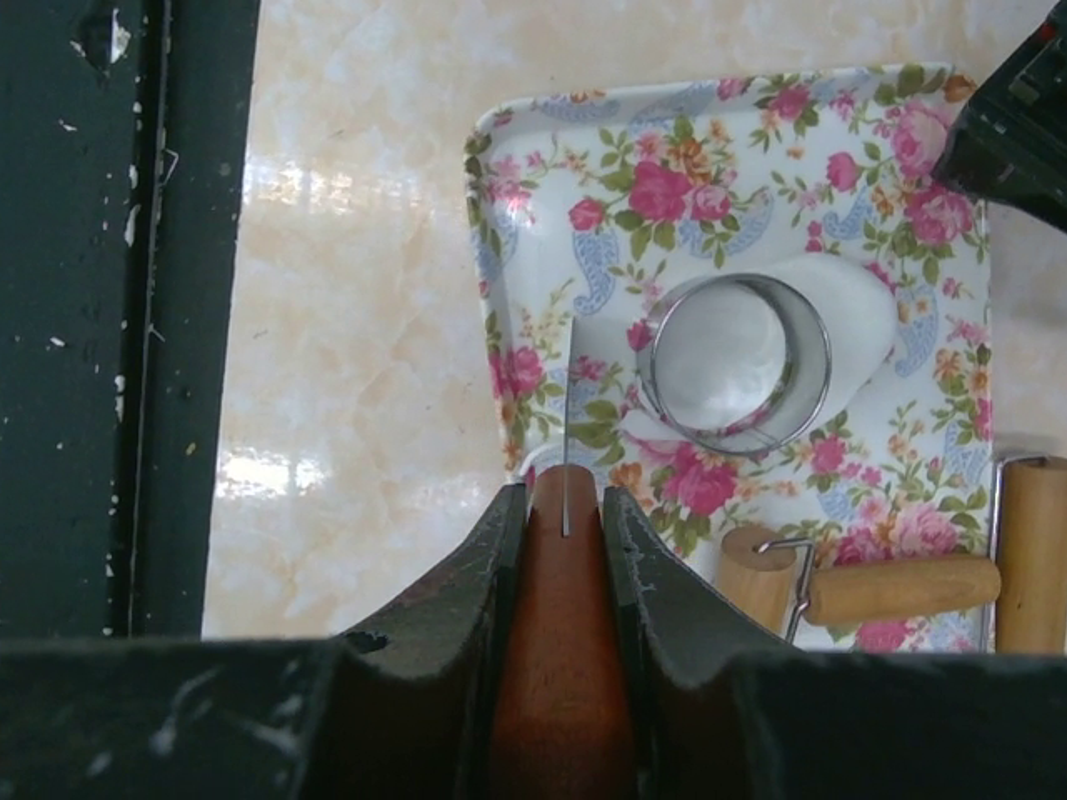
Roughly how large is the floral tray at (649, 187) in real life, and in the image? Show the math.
Physical span ≈ 18.3 cm
Edge pixels: (716, 80), (751, 520)
Span in the image = sqrt((751 - 716)^2 + (520 - 80)^2) = 441 px
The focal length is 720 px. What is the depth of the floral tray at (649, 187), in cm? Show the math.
Distance = focal length * physical span / span in the image = 720 * 18.3 / 441 = 29.9 cm
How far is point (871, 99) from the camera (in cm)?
29.9
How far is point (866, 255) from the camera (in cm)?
30.8
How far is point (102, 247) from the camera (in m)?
0.262
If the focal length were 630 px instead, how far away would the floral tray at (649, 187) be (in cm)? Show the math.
Distance = focal length * physical span / span in the image = 630 * 18.3 / 441 = 26.1 cm
